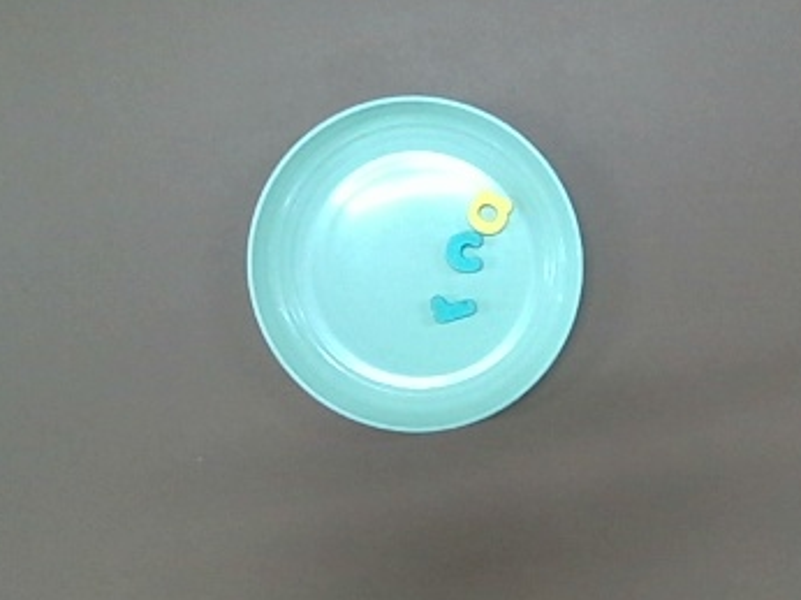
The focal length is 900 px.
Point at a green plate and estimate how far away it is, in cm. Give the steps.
Pixel: (318, 332)
Edges: (246, 264), (584, 264)
Apparent size = 584 - 246 = 338 px
Physical size ≈ 19.9 cm
Distance from the camera = focal length · physical size / apparent size = 900 · 19.9 / 338 = 53.0 cm
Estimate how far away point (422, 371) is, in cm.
55.5
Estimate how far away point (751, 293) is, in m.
0.558
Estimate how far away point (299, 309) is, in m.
0.544
